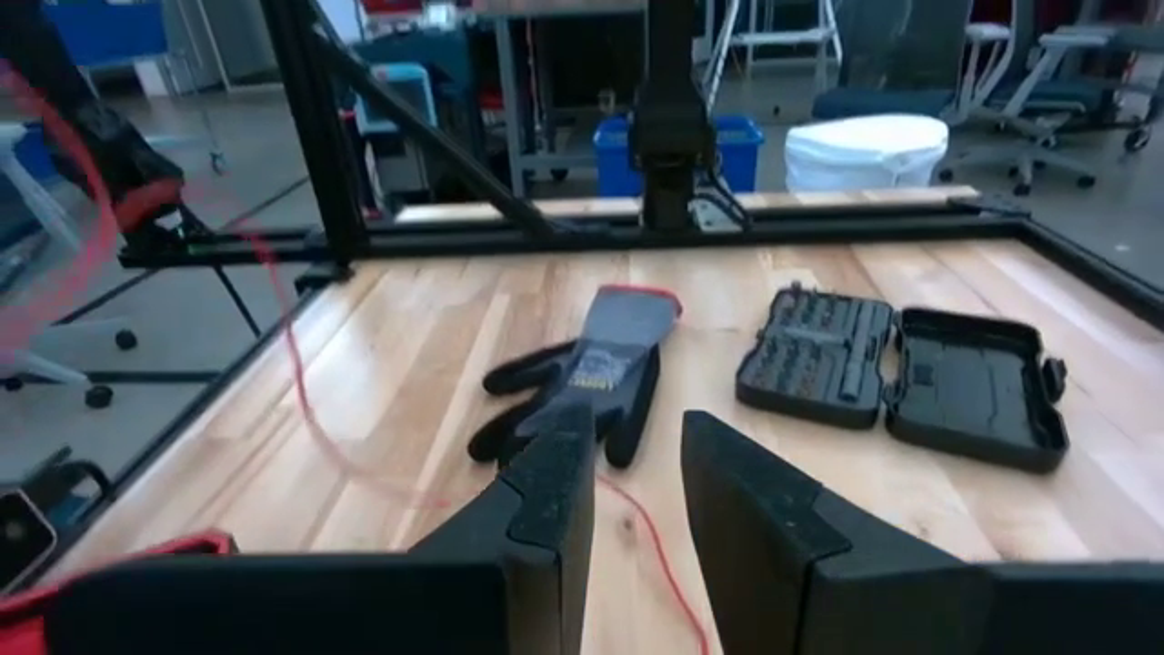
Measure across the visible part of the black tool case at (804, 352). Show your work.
Physical span ≈ 8.1 cm
Edges: (757, 343), (877, 367)
Apparent span = √((877 − 757)² + (367 − 343)²) = 122 px
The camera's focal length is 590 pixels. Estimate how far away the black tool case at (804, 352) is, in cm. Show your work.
Depth = focal length × physical span ÷ apparent span = 590 × 8.1 ÷ 122 = 39.2 cm
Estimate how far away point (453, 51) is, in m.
2.181
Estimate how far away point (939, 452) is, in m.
0.350
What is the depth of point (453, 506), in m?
0.335
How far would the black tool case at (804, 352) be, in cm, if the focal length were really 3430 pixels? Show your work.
Depth = focal length × physical span ÷ apparent span = 3430 × 8.1 ÷ 122 = 227.7 cm
